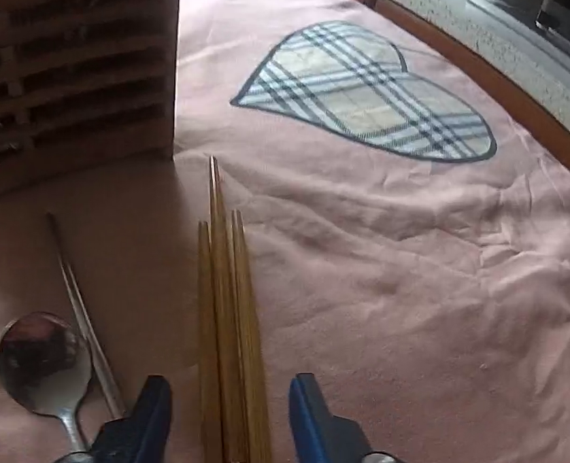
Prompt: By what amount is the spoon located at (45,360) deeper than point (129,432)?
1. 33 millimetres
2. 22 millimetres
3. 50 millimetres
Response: 1

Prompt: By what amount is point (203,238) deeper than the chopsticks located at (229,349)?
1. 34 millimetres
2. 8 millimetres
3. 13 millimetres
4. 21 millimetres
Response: 1

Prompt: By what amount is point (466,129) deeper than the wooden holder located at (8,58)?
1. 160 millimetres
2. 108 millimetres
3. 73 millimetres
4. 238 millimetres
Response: 1

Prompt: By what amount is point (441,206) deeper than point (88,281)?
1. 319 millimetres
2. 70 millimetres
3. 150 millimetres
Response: 2

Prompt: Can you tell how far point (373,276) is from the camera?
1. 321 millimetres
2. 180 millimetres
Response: 2

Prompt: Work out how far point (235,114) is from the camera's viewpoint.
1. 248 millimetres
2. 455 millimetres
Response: 1

